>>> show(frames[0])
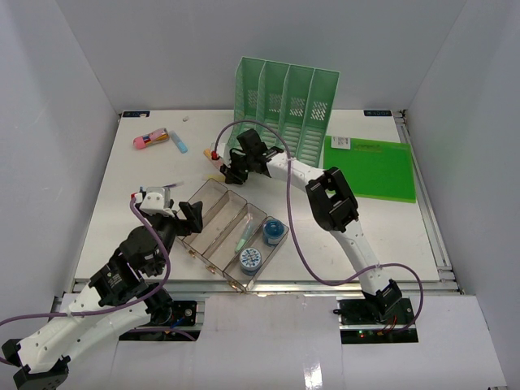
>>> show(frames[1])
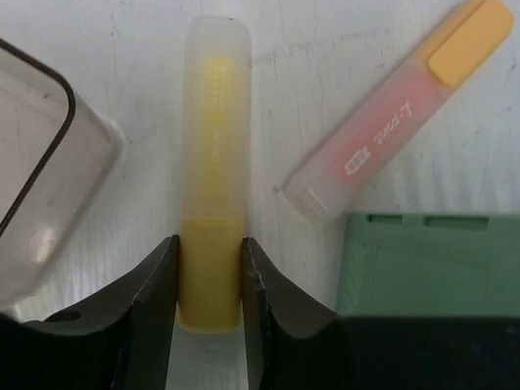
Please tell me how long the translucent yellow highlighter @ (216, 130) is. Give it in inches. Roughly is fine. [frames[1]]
5 inches.
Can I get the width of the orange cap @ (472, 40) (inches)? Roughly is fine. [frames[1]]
1 inch.
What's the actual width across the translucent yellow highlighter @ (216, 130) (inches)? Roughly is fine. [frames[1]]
1 inch.
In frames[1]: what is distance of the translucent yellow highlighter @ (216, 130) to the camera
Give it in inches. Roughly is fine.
6 inches.
